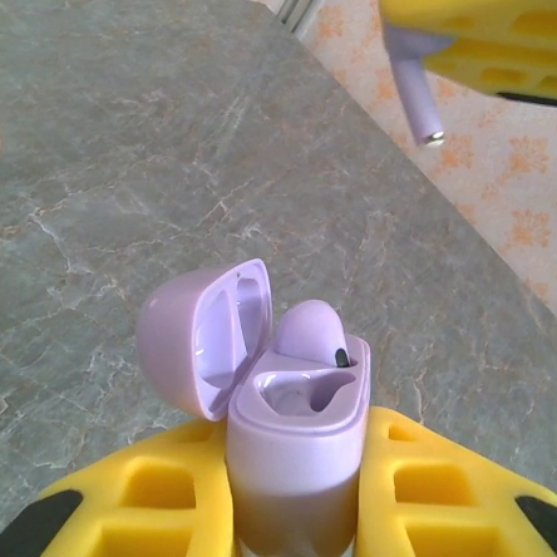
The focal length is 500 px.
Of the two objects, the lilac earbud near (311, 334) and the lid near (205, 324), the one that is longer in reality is the lid.
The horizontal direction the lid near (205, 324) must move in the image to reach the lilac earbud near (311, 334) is right.
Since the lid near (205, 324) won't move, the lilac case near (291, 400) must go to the left in the image to meet it.
